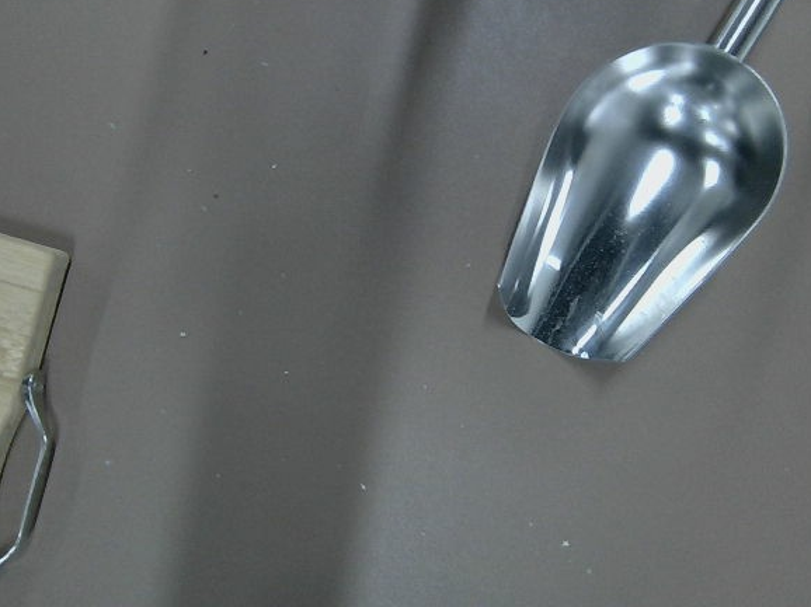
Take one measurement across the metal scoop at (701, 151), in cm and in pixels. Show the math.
True span: about 9.5 cm
Edge pixels: (583, 82), (775, 194)
Span in pixels = sqrt((775 - 583)^2 + (194 - 82)^2) = 222 px
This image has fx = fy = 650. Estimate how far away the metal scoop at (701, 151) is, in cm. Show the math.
Depth = focal length * true span / span in pixels = 650 * 9.5 / 222 = 27.8 cm
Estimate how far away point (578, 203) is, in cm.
29.7
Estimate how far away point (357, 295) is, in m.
0.325
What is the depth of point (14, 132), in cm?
33.2
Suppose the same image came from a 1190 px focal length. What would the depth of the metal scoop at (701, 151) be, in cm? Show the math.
Depth = focal length * true span / span in pixels = 1190 * 9.5 / 222 = 50.9 cm
